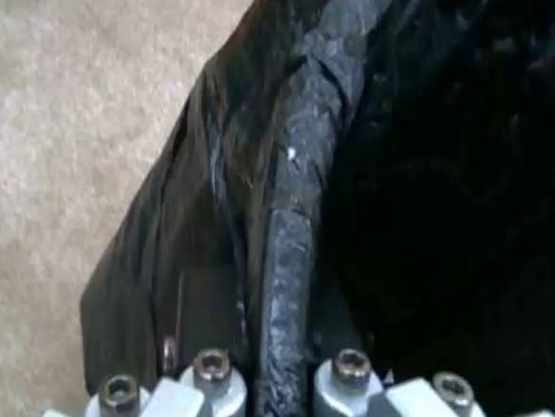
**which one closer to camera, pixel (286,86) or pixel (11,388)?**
pixel (286,86)

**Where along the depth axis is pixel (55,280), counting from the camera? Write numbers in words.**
forty-one centimetres

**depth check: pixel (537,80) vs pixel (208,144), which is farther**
pixel (537,80)

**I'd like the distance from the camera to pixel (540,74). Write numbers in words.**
nineteen centimetres

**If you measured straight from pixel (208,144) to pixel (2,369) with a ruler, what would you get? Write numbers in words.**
thirty-two centimetres

